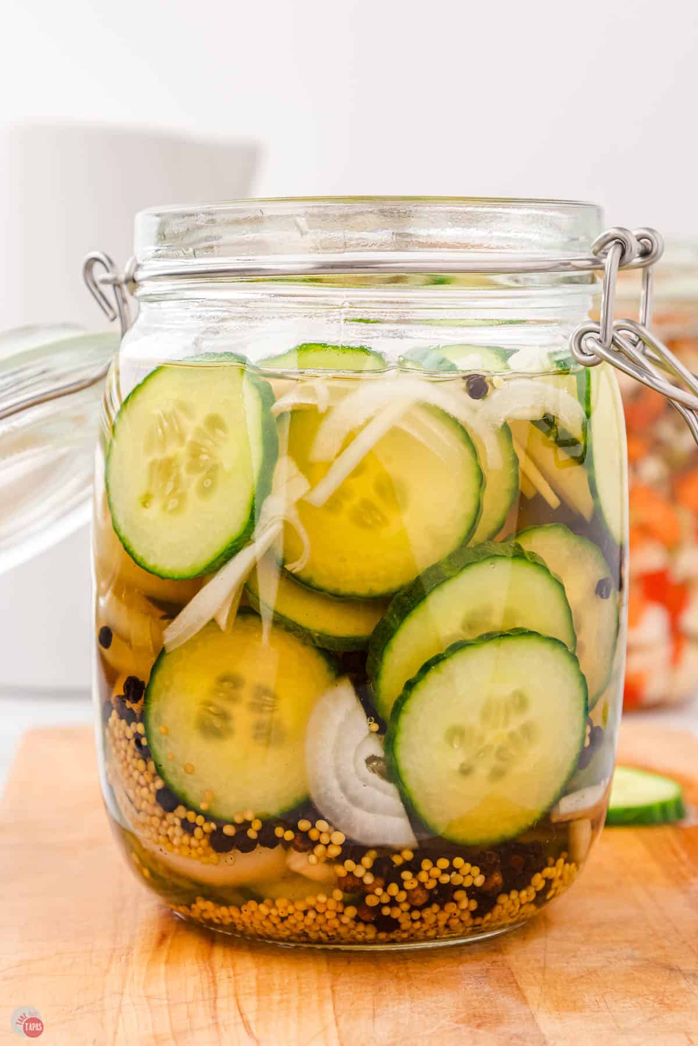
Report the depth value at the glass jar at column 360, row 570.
383 mm.
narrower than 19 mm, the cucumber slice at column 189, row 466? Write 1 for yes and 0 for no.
0
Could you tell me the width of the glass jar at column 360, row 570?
106 mm.
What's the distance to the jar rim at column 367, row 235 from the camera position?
399 mm.
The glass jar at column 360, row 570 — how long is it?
151 mm.
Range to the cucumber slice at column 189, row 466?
399 mm.
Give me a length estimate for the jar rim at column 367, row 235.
95 mm.
